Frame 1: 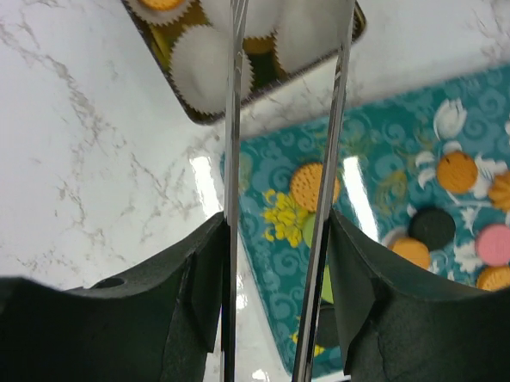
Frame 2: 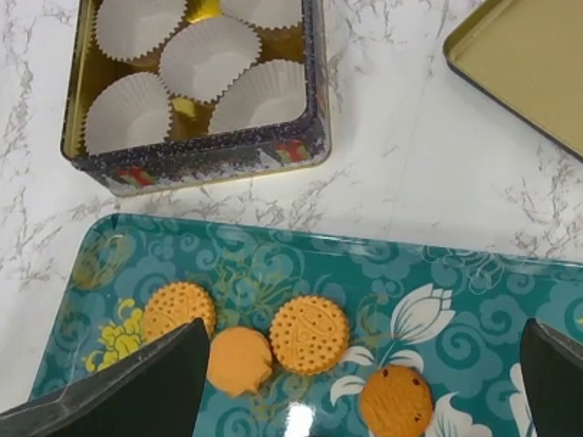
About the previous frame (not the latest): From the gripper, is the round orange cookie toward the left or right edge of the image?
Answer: Right
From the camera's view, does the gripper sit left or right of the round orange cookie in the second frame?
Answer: Left
